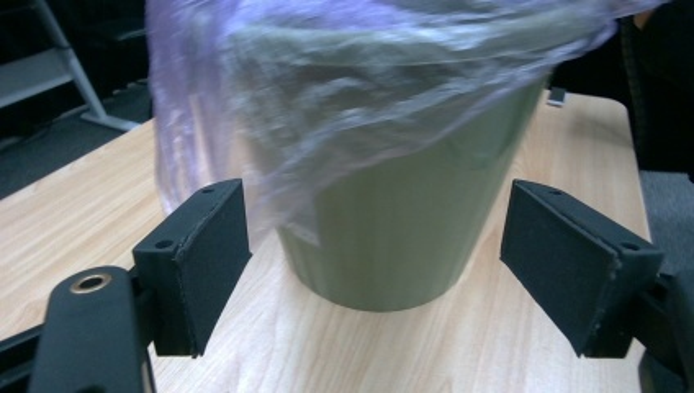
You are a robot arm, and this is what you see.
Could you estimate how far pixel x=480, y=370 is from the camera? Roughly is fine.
about 0.22 metres
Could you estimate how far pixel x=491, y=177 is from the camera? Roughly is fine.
about 0.20 metres
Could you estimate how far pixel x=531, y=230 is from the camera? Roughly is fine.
about 0.09 metres
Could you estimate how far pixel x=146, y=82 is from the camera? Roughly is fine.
about 2.25 metres
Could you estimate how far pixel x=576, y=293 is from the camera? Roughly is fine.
about 0.07 metres
